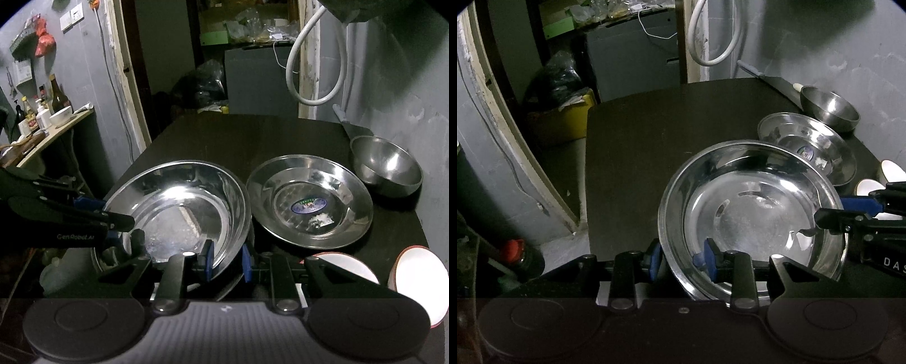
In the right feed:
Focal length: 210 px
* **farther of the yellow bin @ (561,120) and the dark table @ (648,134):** The yellow bin
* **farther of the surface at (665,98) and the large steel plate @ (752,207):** The surface at (665,98)
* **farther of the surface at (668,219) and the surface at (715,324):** The surface at (668,219)
